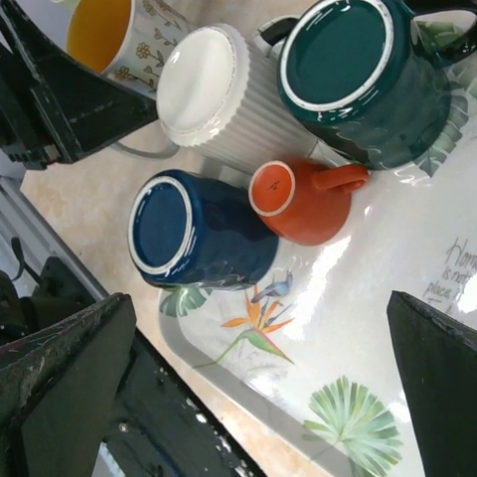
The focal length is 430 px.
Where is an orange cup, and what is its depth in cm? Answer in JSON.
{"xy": [298, 189], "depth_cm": 27.7}
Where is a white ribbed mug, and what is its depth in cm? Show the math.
Location: (226, 118)
Edges: (187, 36), (257, 167)
Apparent size = √((257 - 187)² + (167 - 36)²) = 149 px
Actual size ≈ 10.0 cm
Distance from the camera = focal length · actual size / apparent size = 430 · 10.0 / 149 = 28.9 cm
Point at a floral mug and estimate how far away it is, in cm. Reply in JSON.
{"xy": [152, 27], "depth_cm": 30.9}
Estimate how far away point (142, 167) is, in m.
0.461
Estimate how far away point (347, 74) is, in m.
0.230
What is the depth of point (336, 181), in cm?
28.5
